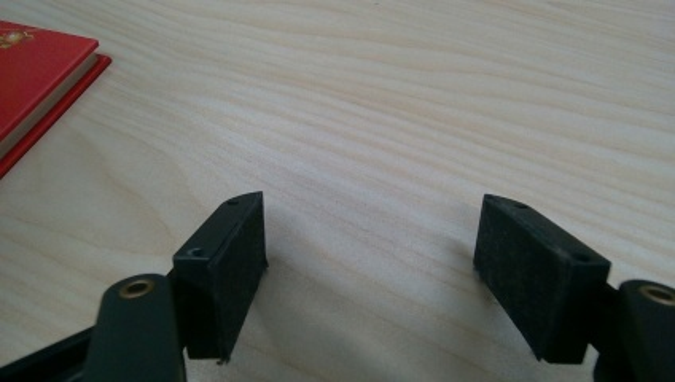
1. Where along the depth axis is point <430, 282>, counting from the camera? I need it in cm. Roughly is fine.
10 cm
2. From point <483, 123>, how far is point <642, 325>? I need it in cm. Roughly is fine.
10 cm
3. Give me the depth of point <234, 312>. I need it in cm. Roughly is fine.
7 cm
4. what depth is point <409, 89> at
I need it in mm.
143 mm
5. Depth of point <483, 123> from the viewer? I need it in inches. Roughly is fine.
5 in
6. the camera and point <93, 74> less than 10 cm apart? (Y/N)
N
